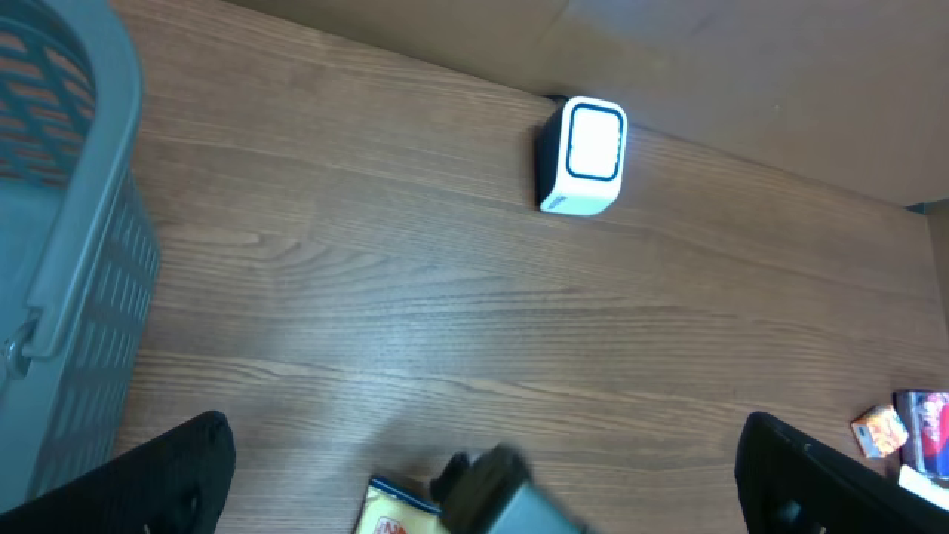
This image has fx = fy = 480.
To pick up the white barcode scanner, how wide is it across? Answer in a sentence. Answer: The width across the white barcode scanner works out to 0.103 m.
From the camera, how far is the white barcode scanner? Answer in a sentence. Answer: In this image, the depth of the white barcode scanner is roughly 0.554 m.
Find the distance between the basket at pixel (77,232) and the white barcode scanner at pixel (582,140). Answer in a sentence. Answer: The 3D distance between the basket at pixel (77,232) and the white barcode scanner at pixel (582,140) comes to 0.475 m.
